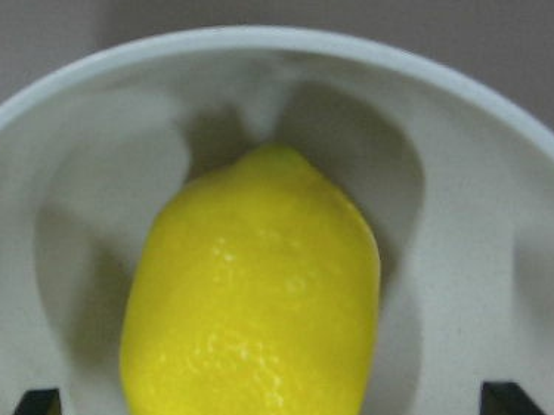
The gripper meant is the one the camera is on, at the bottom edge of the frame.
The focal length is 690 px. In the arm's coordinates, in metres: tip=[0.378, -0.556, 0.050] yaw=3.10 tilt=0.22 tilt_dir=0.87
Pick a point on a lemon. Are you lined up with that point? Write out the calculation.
Lemon: at (250, 316)
Going straight down, the gripper lands at: (266, 400)
Offset right in the picture ≈ -0.002 m
Offset up in the picture ≈ 0.028 m
Picture right, in the arm's axes = (cos(yaw), sin(yaw)) = (cos(3.10), sin(3.10)) = (-0.999, 0.042)
Picture up, in the arm's axes = (-sin(yaw), cos(yaw)) = (-0.042, -0.999)
Move = offset right × picture right + offset up × picture up = -0.002 × (-0.999, 0.042) + 0.028 × (-0.042, -0.999) = (0.001, -0.028) m
New position = tip + move = (0.378, -0.556) + (0.001, -0.028) = (0.379, -0.584) m
Distance to move = √(0.001² + (-0.028)²) = 0.028 m
Lined up (within 0.02 m)? 0.028 ≥ 0.02, so no
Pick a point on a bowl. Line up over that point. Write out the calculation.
Bowl: at (519, 279)
Going straight down, the gripper lands at: (266, 400)
Offset right in the picture ≈ 0.060 m
Offset up in the picture ≈ 0.024 m
Picture right, in the arm's axes = (cos(yaw), sin(yaw)) = (cos(3.10), sin(3.10)) = (-0.999, 0.042)
Picture up, in the arm's axes = (-sin(yaw), cos(yaw)) = (-0.042, -0.999)
Move = offset right × picture right + offset up × picture up = 0.060 × (-0.999, 0.042) + 0.024 × (-0.042, -0.999) = (-0.061, -0.021) m
New position = tip + move = (0.378, -0.556) + (-0.061, -0.021) = (0.317, -0.577) m
Distance to move = √((-0.061)² + (-0.021)²) = 0.065 m
Lined up to begin with (within 0.02 m)? 0.065 ≥ 0.02, so no
